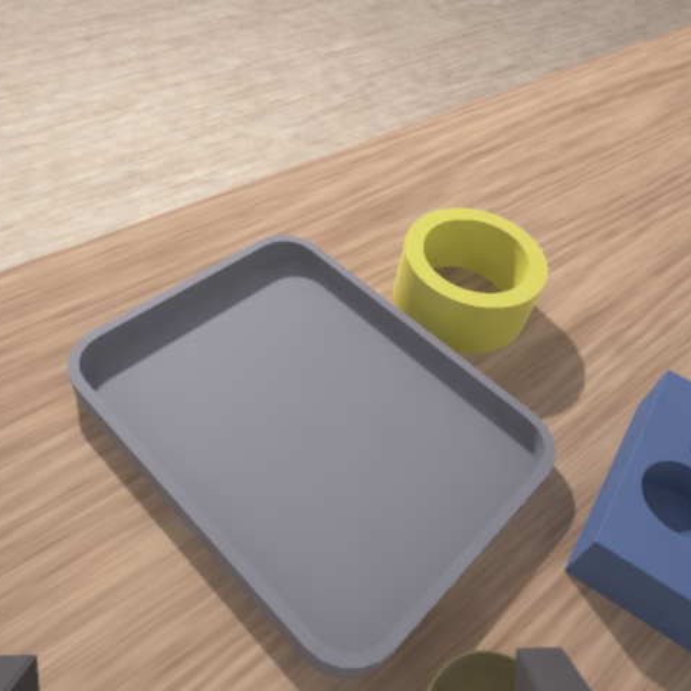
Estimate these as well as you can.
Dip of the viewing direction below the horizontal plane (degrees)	50 deg
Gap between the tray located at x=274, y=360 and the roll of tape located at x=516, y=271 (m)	0.009 m
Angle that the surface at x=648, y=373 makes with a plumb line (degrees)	90 deg
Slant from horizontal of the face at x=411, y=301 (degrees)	90 deg
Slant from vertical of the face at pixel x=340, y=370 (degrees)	90 deg
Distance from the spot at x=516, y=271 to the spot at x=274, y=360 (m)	0.191 m
